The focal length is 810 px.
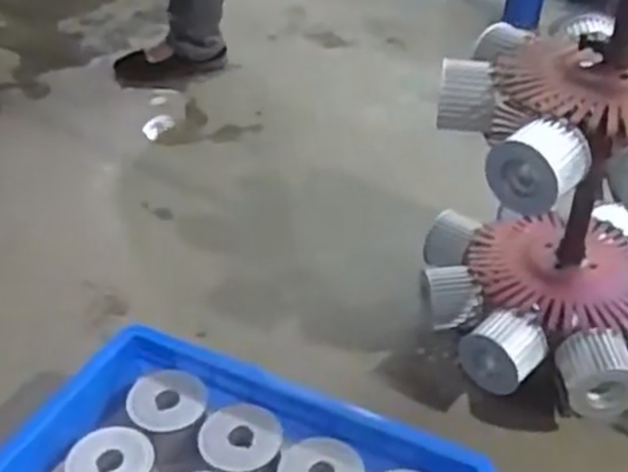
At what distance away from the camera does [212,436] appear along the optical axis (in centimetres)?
77.2

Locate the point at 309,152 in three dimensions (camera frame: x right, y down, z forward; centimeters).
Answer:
(-0.7, -14.6, 142.1)

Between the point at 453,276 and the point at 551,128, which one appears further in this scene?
the point at 453,276

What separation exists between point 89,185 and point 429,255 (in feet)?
1.928

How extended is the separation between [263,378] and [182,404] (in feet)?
0.267

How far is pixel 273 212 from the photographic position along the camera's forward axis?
52.21 inches

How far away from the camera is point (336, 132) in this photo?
144.0 cm

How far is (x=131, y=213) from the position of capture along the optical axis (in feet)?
4.115

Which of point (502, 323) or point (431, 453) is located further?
point (502, 323)

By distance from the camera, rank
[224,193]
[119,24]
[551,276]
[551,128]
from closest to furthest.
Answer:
[551,128] → [551,276] → [224,193] → [119,24]

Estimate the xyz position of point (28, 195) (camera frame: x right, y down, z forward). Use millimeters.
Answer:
(-455, -65, 1310)

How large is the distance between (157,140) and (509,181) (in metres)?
0.831

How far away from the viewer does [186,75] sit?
5.197 feet

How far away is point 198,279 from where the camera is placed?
1150mm

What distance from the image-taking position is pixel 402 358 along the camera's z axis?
3.317 ft

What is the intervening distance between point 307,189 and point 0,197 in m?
0.489

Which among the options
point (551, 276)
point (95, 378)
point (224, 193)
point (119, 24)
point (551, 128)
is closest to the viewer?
point (551, 128)

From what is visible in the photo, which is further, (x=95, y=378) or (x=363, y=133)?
(x=363, y=133)

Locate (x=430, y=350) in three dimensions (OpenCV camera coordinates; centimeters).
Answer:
(14.4, 14.2, 100.2)

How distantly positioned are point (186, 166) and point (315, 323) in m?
0.445

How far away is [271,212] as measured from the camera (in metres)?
1.329

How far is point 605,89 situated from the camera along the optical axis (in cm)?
77.3

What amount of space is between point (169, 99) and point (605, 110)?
3.087ft
